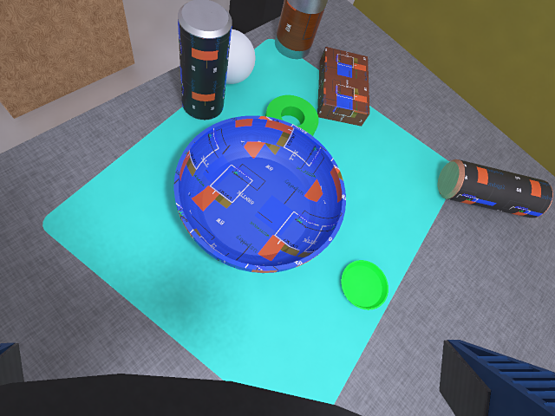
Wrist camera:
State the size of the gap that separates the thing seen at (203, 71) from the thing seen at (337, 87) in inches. 5
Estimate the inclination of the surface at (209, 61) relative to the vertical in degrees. 0
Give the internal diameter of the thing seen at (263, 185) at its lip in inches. 7
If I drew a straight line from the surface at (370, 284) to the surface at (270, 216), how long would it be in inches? 5
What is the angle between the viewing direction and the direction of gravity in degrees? 27
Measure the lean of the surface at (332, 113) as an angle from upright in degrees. 0
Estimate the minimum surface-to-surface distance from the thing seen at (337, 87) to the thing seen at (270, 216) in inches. 3
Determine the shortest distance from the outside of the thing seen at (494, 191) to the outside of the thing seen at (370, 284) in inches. 6
